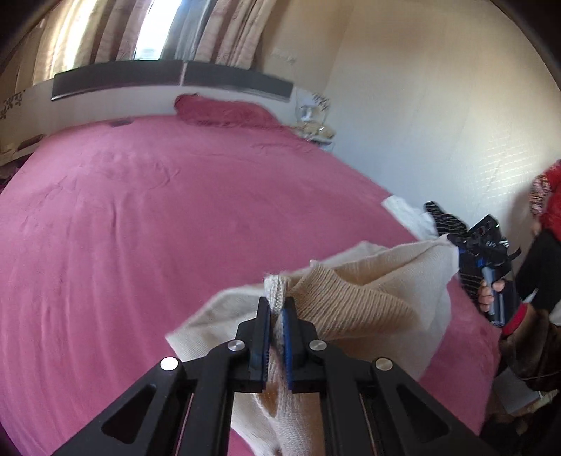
Judging by eye, pixel 183,80 is 101.8 centimeters from the camera.
In the comparison between pixel 396,208 and pixel 149,265, the closer to the camera is pixel 149,265.
Pixel 232,240 has a depth from the camera of 34.9 centimeters.
Seen from the camera, pixel 237,208 lies at a depth of 42.7 centimeters.
The direct distance between pixel 237,208 and pixel 232,377 works out to 38.8 centimeters.
For pixel 232,377 versus pixel 245,332, closer to the camera is pixel 232,377.
The Euclidean distance from pixel 183,80 to pixel 149,265 measures 139.2 centimeters.
